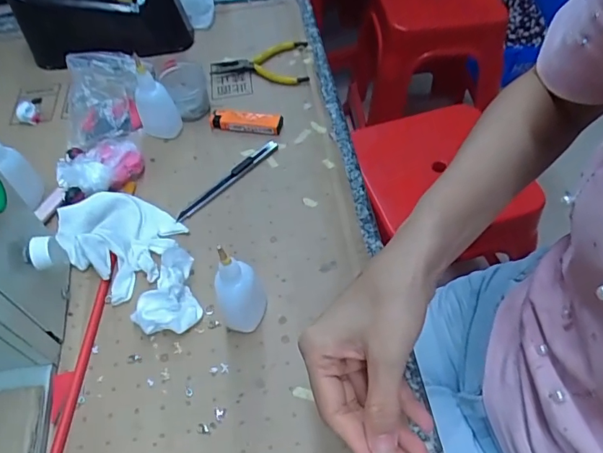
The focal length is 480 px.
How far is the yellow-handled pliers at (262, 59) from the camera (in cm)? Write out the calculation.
Edge pixels: (210, 73), (307, 42)
Real size across the view ≈ 12.5 cm
Size in the image = √((307 − 210)² + (73 − 42)²) = 102 px
Depth = focal length × real size ÷ size in the image = 480 × 12.5 ÷ 102 = 58.8 cm
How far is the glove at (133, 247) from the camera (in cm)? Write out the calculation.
Edge pixels: (75, 204), (155, 282)
Real size across the view ≈ 10.4 cm
Size in the image = √((155 − 75)² + (282 − 204)²) = 112 px
Depth = focal length × real size ÷ size in the image = 480 × 10.4 ÷ 112 = 44.6 cm
